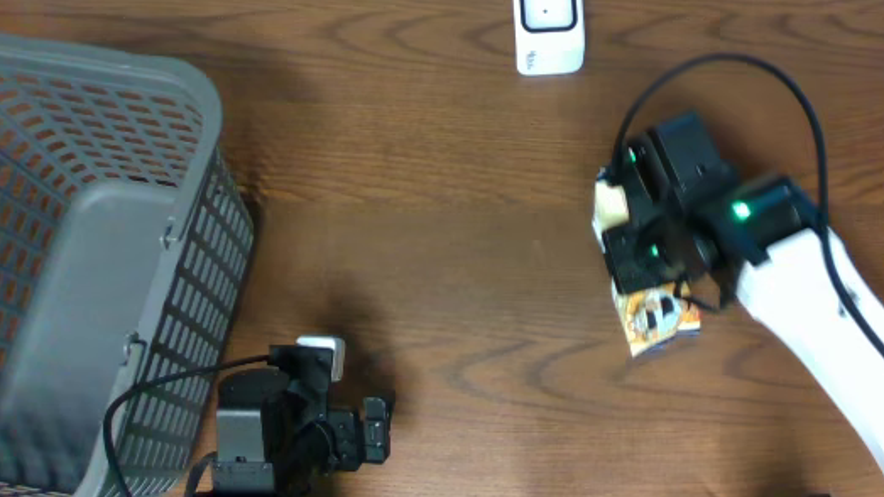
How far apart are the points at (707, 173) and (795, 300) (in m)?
0.14
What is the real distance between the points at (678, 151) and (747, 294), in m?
0.12
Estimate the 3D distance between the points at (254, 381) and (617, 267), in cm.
32.6
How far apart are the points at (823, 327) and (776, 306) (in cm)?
3.7
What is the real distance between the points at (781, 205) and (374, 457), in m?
0.46
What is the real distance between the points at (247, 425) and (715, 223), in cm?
38.5
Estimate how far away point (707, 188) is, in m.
0.58
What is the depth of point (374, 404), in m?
0.75
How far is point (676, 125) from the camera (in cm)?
58.1
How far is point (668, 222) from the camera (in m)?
0.63
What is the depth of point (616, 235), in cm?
69.2
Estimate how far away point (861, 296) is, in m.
0.48
